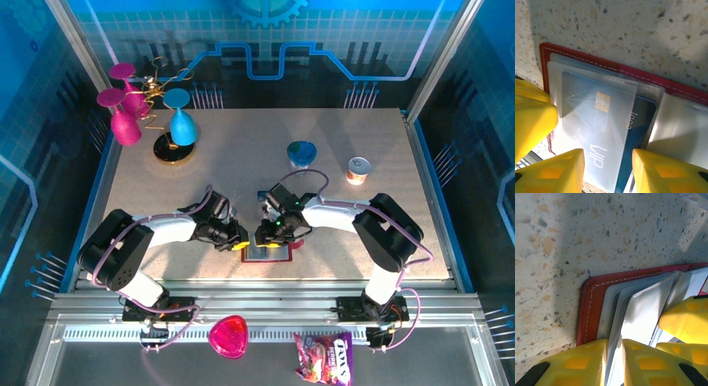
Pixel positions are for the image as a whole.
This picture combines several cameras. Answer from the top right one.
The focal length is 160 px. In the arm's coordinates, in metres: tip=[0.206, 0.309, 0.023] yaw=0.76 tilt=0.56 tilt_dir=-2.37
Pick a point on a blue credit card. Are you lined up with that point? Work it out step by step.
Blue credit card: at (640, 120)
Going straight down, the gripper lands at: (616, 147)
Error right in the image ≈ 0.014 m
Error up in the image ≈ 0.027 m
Image right, in the arm's axes = (cos(yaw), sin(yaw)) = (cos(0.76), sin(0.76)) = (0.725, 0.689)
Image up, in the arm's axes = (-sin(yaw), cos(yaw)) = (-0.689, 0.725)
Move = error right * image right + error up * image up = 0.014 * (0.725, 0.689) + 0.027 * (-0.689, 0.725) = (-0.008, 0.029) m
New position = tip + move = (0.206, 0.309) + (-0.008, 0.029) = (0.198, 0.338) m
Distance to move = sqrt((-0.008)^2 + 0.029^2) = 0.030 m
Lined up (within 0.02 m)? 0.030 >= 0.02, so no
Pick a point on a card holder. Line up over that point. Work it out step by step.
Card holder: at (678, 90)
Going straight down, the gripper lands at: (616, 147)
Error right in the image ≈ 0.029 m
Error up in the image ≈ 0.046 m
Image right, in the arm's axes = (cos(yaw), sin(yaw)) = (cos(0.76), sin(0.76)) = (0.725, 0.689)
Image up, in the arm's axes = (-sin(yaw), cos(yaw)) = (-0.689, 0.725)
Move = error right * image right + error up * image up = 0.029 * (0.725, 0.689) + 0.046 * (-0.689, 0.725) = (-0.011, 0.053) m
New position = tip + move = (0.206, 0.309) + (-0.011, 0.053) = (0.195, 0.362) m
Distance to move = sqrt((-0.011)^2 + 0.053^2) = 0.054 m
Lined up before moving (within 0.02 m)? 0.054 >= 0.02, so no
